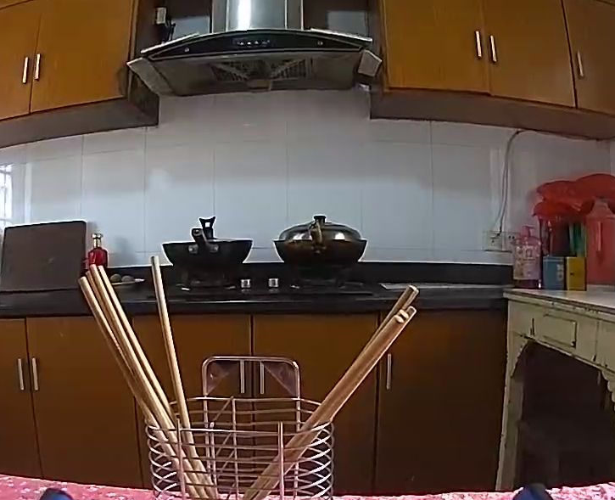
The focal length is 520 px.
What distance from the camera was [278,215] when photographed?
81.66 inches

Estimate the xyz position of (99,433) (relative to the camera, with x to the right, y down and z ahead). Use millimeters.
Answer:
(-666, 563, 1491)

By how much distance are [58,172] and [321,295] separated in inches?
52.37

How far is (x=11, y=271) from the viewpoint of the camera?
6.511 ft

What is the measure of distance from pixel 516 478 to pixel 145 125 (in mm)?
1891

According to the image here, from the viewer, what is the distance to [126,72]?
1734mm

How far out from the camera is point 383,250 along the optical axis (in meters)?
2.071

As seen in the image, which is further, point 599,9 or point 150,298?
point 599,9

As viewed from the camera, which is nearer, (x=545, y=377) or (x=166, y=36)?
(x=545, y=377)

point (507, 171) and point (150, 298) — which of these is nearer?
point (150, 298)

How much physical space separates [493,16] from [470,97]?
0.356 metres

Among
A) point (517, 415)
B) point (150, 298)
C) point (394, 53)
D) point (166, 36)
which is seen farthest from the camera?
point (166, 36)

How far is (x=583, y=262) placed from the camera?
181.3 cm

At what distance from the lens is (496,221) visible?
6.821 ft

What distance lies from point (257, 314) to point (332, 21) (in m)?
1.347

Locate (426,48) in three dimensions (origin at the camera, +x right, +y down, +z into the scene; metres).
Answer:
(0.413, -0.724, 1.723)

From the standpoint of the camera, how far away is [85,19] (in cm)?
173.2

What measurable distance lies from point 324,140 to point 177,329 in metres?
1.004

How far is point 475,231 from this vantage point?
6.815 ft

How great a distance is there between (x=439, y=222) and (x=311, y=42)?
88.2cm

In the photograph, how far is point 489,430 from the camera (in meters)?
1.498

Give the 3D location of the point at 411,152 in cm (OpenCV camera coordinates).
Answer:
(42.2, -40.7, 208.8)

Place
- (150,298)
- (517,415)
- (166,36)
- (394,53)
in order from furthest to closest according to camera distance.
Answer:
1. (166,36)
2. (394,53)
3. (150,298)
4. (517,415)
